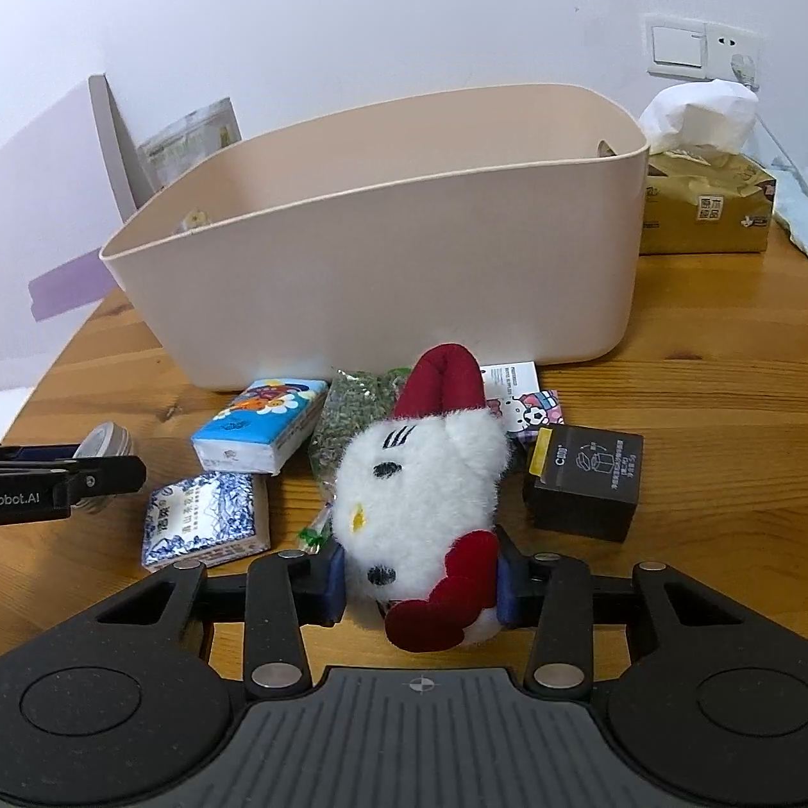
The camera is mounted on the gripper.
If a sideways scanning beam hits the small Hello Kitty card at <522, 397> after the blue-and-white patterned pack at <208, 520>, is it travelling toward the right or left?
right
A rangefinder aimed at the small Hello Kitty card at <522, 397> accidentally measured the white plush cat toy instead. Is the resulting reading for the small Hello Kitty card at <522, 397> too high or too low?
too low
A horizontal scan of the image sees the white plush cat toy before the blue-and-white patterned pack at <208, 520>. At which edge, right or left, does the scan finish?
left
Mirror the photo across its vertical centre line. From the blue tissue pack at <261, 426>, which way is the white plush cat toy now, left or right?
left
